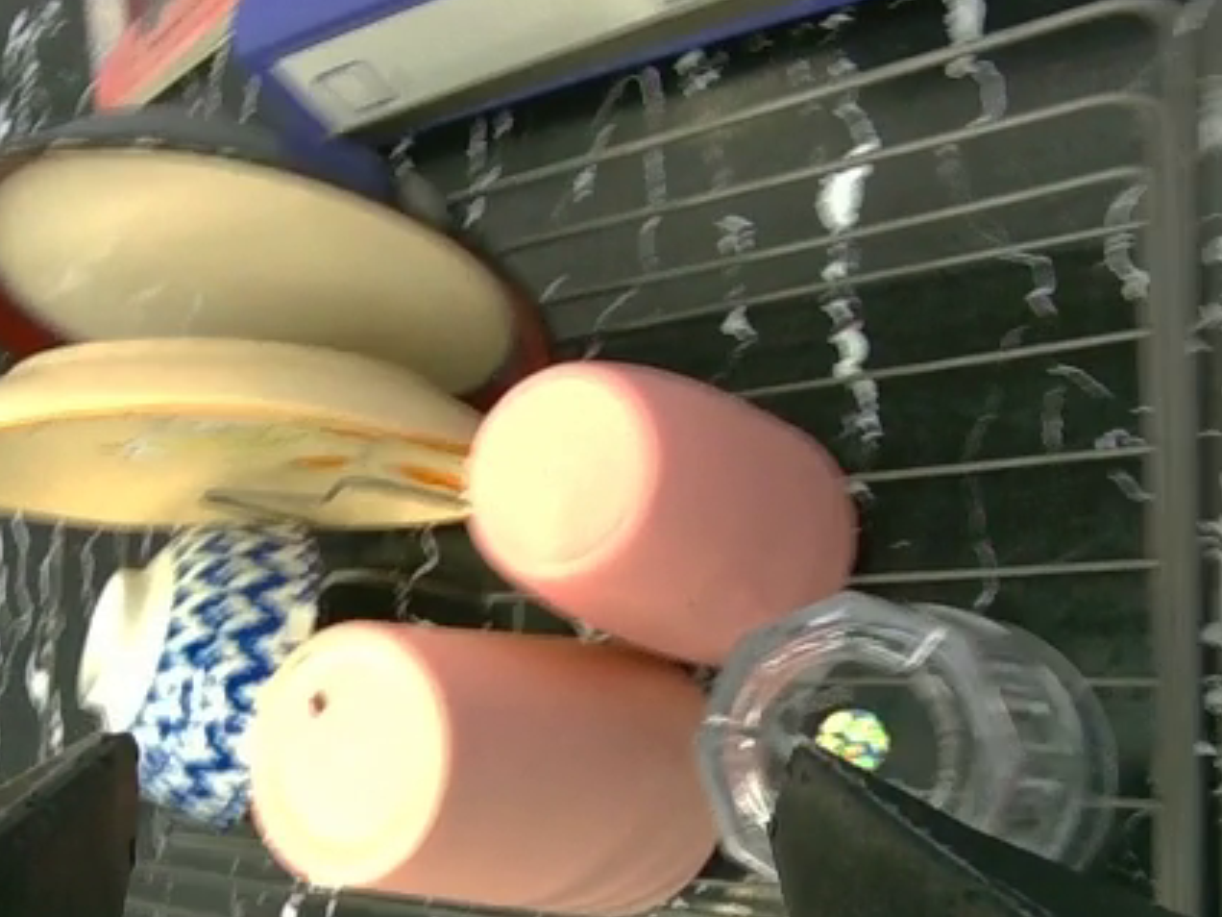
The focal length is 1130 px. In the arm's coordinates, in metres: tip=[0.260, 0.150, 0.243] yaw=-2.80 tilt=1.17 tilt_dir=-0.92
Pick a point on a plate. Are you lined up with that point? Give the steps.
Plate: pixel (136, 223)
Where the gripper would land if lowered vertically: (909, 802)
Error right in the picture: about -0.154 m
Error up in the picture: about 0.162 m
Picture right, in the arm's axes = (cos(yaw), sin(yaw)) = (cos(-2.80), sin(-2.80)) = (-0.942, -0.335)
Picture up, in the arm's axes = (-sin(yaw), cos(yaw)) = (0.335, -0.942)
Move = error right * picture right + error up * picture up = -0.154 * (-0.942, -0.335) + 0.162 * (0.335, -0.942) = (0.199, -0.101) m
Goal = tip + move = (0.260, 0.150) + (0.199, -0.101) = (0.459, 0.049) m
Length of the move = sqrt(0.199^2 + (-0.101)^2) = 0.223 m
Lined up (within 0.02 m)? 0.223 >= 0.02, so no
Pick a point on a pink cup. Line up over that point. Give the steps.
Pink cup: pixel (672, 517)
Where the gripper would land if lowered vertically: (909, 802)
Error right in the picture: about -0.015 m
Error up in the picture: about 0.062 m
Picture right, in the arm's axes = (cos(yaw), sin(yaw)) = (cos(-2.80), sin(-2.80)) = (-0.942, -0.335)
Picture up, in the arm's axes = (-sin(yaw), cos(yaw)) = (0.335, -0.942)
Move = error right * picture right + error up * picture up = -0.015 * (-0.942, -0.335) + 0.062 * (0.335, -0.942) = (0.035, -0.053) m
Goal = tip + move = (0.260, 0.150) + (0.035, -0.053) = (0.295, 0.097) m
Length of the move = sqrt(0.035^2 + (-0.053)^2) = 0.064 m
Lined up already (within 0.02 m)? 0.064 >= 0.02, so no
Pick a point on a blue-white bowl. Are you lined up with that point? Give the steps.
Blue-white bowl: pixel (194, 627)
Where the gripper would land if lowered vertically: (909, 802)
Error right in the picture: about -0.193 m
Error up in the picture: about 0.059 m
Picture right, in the arm's axes = (cos(yaw), sin(yaw)) = (cos(-2.80), sin(-2.80)) = (-0.942, -0.335)
Picture up, in the arm's axes = (-sin(yaw), cos(yaw)) = (0.335, -0.942)
Move = error right * picture right + error up * picture up = -0.193 * (-0.942, -0.335) + 0.059 * (0.335, -0.942) = (0.202, 0.009) m
Goal = tip + move = (0.260, 0.150) + (0.202, 0.009) = (0.462, 0.159) m
Length of the move = sqrt(0.202^2 + 0.009^2) = 0.202 m
Lined up (within 0.02 m)? 0.202 >= 0.02, so no
